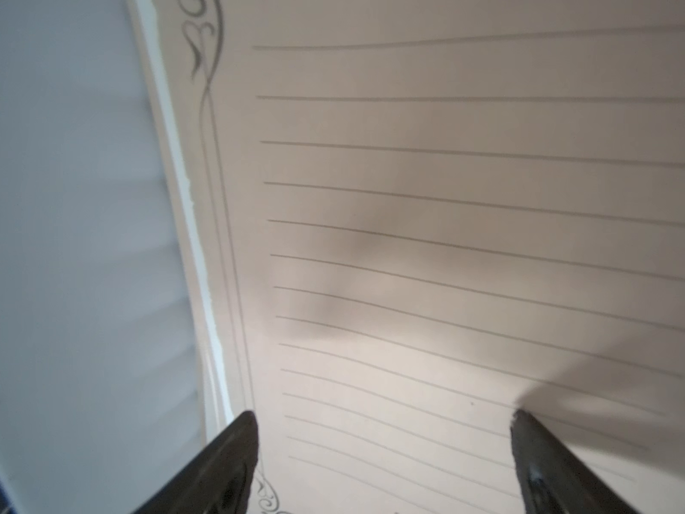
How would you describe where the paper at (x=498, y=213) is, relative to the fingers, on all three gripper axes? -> 3.1 centimeters to the right, 6.3 centimeters up and 1.2 centimeters forward, relative to the hand.
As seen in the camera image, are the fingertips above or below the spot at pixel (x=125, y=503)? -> The fingertips appear above the spot at pixel (x=125, y=503) in the camera image.
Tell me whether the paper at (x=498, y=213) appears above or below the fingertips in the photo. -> In the photo, the paper at (x=498, y=213) is above the fingertips.
